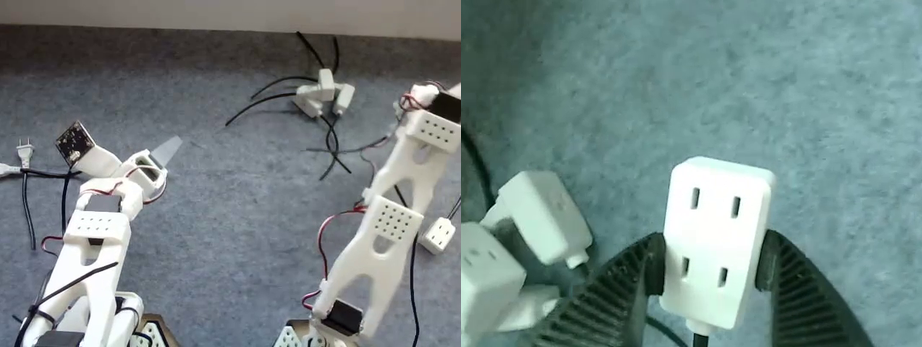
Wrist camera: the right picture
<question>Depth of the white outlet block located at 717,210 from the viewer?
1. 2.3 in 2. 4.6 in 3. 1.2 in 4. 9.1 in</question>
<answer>2</answer>
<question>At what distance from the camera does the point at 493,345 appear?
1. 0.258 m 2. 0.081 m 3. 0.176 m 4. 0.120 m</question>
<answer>1</answer>
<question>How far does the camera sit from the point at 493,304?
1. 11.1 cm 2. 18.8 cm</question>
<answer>2</answer>
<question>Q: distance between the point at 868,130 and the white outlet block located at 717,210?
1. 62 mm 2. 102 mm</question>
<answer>2</answer>
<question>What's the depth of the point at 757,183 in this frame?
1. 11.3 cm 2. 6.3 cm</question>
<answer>1</answer>
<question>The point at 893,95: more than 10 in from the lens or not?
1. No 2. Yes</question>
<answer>1</answer>
